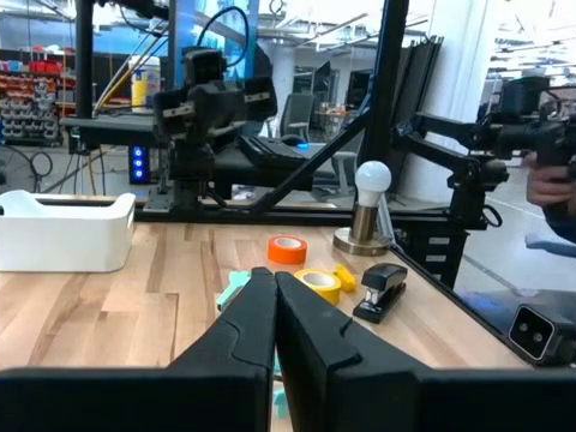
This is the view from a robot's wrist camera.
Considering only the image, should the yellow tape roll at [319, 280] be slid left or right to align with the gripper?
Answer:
left
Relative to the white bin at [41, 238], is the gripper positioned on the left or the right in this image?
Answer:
right
